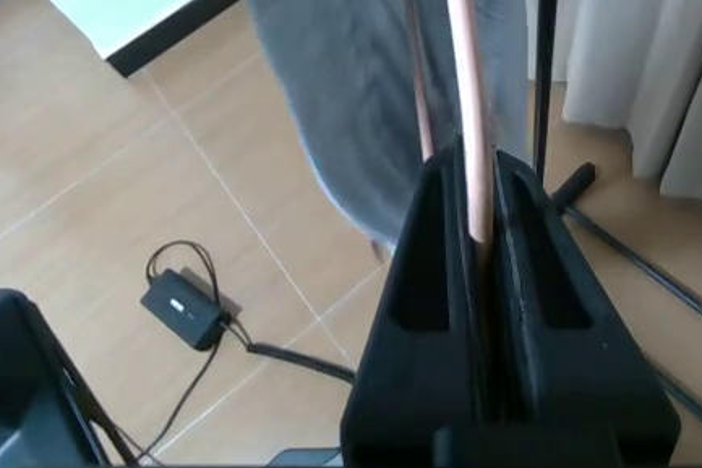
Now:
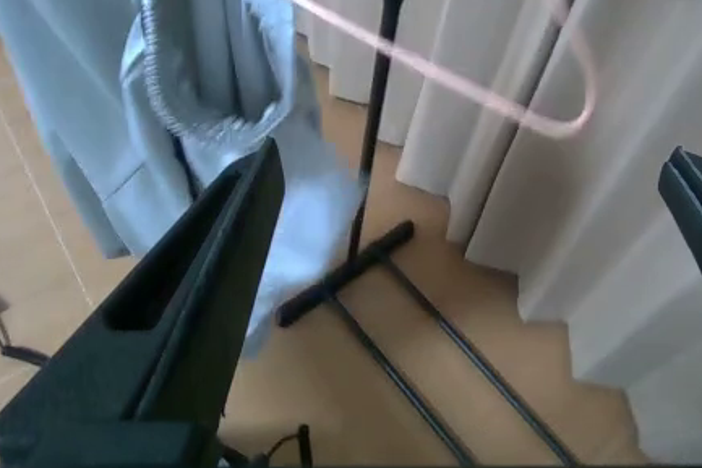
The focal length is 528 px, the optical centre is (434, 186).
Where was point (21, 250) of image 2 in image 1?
[237, 257]
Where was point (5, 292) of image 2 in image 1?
[235, 296]
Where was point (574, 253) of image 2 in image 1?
out of view
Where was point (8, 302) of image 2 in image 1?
[240, 305]
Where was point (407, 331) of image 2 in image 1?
[611, 283]
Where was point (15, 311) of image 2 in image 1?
[247, 312]
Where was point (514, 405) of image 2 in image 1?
out of view
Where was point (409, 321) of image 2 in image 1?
[610, 272]
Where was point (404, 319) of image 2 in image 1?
[604, 271]
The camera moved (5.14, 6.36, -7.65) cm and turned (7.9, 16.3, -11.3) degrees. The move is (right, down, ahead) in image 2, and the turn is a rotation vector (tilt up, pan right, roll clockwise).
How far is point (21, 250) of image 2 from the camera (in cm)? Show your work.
Same point in image 1: (237, 257)
Lens distortion: too large to triangulate
Estimated depth ≈ 114.8 cm
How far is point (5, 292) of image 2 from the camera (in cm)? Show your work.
Same point in image 1: (235, 296)
Lens distortion: too large to triangulate
Estimated depth ≈ 109.8 cm
